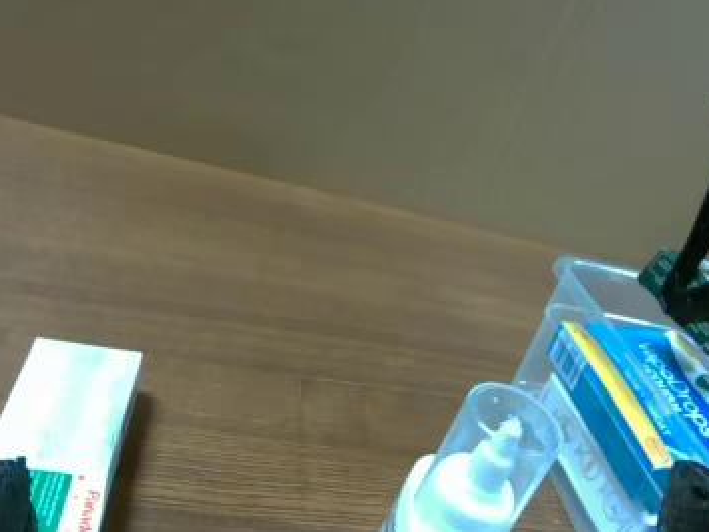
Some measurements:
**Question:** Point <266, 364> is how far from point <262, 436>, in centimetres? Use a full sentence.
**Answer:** As the crow flies, point <262, 436> to point <266, 364> is 5.8 cm.

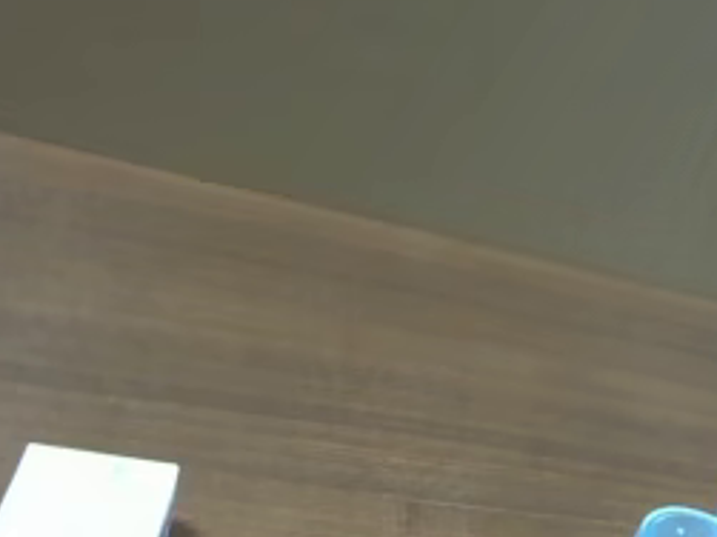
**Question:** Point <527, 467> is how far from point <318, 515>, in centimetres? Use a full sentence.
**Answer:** As the crow flies, point <318, 515> to point <527, 467> is 11.1 cm.

